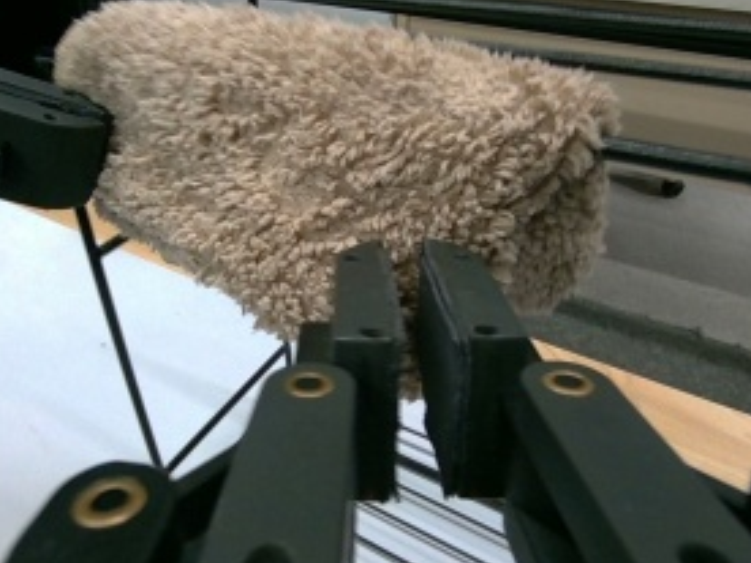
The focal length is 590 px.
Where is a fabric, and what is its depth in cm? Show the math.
Pixel: (319, 134)
Opposite edges: (110, 150), (601, 215)
Size in the image = sqrt((601 - 110)^2 + (215 - 150)^2) = 495 px
True size: about 11.7 cm
Distance = focal length * true size / size in the image = 590 * 11.7 / 495 = 13.9 cm
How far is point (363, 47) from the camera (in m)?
0.132
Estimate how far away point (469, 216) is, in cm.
10.9
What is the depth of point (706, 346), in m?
1.287
